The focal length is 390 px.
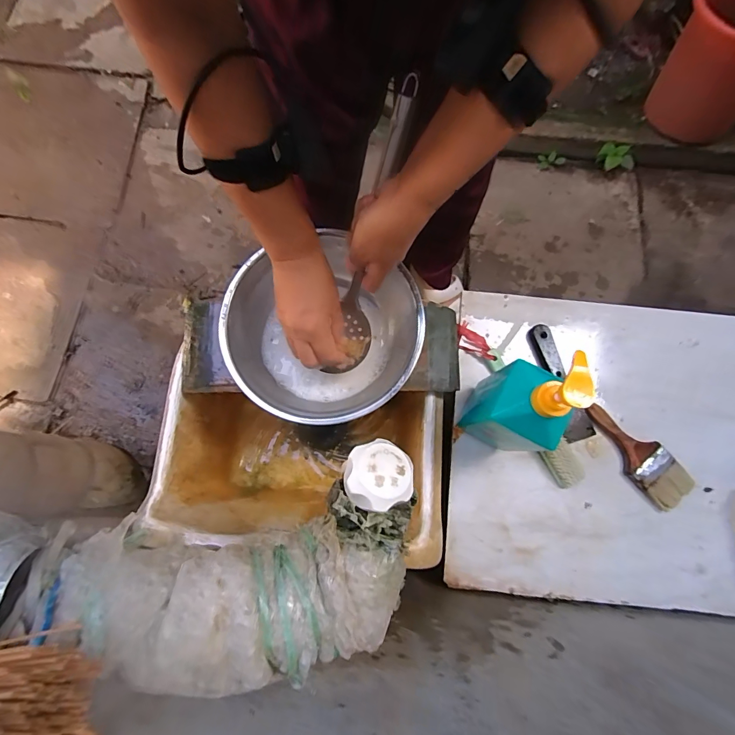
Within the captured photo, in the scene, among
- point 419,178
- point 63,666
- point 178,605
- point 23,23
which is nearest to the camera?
point 63,666

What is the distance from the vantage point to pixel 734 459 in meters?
0.59

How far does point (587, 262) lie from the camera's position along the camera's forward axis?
3.534 ft

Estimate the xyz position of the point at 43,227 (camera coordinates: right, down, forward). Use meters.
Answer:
(-0.949, -0.410, 1.144)

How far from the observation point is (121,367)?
1029 mm

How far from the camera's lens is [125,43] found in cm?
123.4

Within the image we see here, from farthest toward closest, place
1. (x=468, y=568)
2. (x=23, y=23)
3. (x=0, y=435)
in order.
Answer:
(x=23, y=23), (x=0, y=435), (x=468, y=568)

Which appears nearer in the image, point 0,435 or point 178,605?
point 178,605

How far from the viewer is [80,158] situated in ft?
3.89

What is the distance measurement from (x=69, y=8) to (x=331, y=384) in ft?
5.58

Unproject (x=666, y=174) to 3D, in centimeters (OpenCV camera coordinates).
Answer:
(89.5, -57.8, 116.8)

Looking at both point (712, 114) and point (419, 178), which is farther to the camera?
point (712, 114)

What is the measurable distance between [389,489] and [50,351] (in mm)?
1182

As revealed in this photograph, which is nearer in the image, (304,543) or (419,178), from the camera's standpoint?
(304,543)

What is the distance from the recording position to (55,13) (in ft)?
4.31

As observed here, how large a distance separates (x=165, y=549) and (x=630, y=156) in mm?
1411

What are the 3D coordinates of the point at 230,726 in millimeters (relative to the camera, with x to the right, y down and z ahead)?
(-80, 209, 227)

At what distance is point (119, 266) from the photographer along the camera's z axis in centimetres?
110.1

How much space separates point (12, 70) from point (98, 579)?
1.83m

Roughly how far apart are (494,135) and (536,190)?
968 millimetres

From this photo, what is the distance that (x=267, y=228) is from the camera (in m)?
0.39

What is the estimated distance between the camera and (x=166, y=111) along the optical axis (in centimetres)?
116.8

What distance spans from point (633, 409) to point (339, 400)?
1.491 feet
